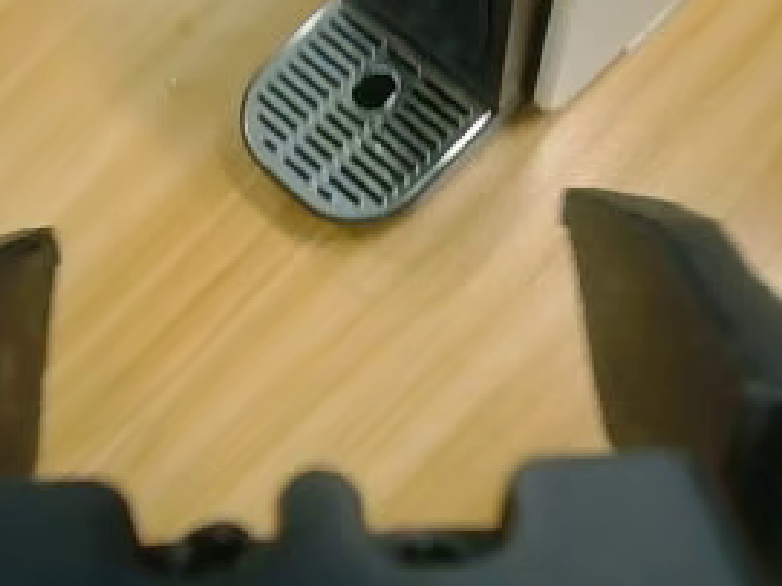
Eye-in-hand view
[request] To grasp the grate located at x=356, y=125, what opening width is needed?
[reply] approximately 8.3 centimetres
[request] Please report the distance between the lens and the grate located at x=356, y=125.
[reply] approximately 33.2 centimetres
